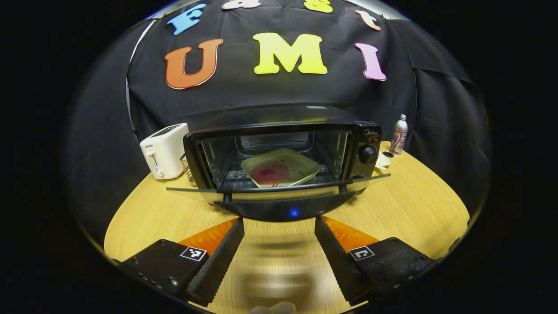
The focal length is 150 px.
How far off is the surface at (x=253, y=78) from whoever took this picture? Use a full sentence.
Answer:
The distance between the lens and the surface at (x=253, y=78) is 19.8 inches.
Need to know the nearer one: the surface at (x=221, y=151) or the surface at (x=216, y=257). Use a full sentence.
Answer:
Between the surface at (x=221, y=151) and the surface at (x=216, y=257), the one closer to the camera is the surface at (x=216, y=257).
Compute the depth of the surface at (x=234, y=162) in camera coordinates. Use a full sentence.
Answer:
The surface at (x=234, y=162) is at a depth of 13.6 inches.
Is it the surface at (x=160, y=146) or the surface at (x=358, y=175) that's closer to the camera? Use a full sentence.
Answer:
Of the surface at (x=160, y=146) and the surface at (x=358, y=175), the camera is closer to the surface at (x=358, y=175).
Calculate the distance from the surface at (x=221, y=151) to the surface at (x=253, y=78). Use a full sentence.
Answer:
As the crow flies, the surface at (x=221, y=151) to the surface at (x=253, y=78) is 16.3 inches.
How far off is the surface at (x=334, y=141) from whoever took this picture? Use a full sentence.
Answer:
The surface at (x=334, y=141) appears at a camera distance of 10.2 inches.
